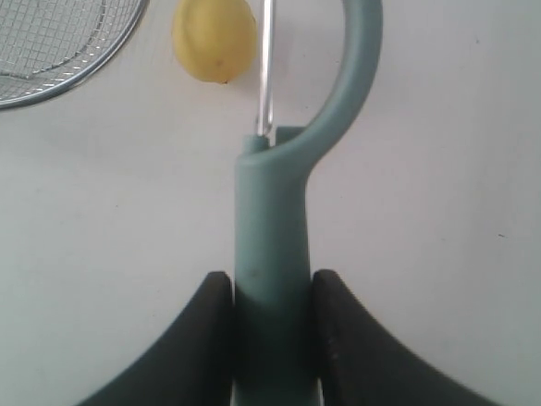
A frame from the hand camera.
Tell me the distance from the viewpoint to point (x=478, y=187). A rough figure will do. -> 34 centimetres
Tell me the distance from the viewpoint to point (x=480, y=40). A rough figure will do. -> 35 centimetres
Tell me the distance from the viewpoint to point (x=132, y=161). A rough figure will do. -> 33 centimetres
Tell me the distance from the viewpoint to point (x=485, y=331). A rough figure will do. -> 33 centimetres
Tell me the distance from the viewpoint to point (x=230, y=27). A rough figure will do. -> 28 centimetres
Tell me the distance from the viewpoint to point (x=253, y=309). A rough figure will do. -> 10 centimetres
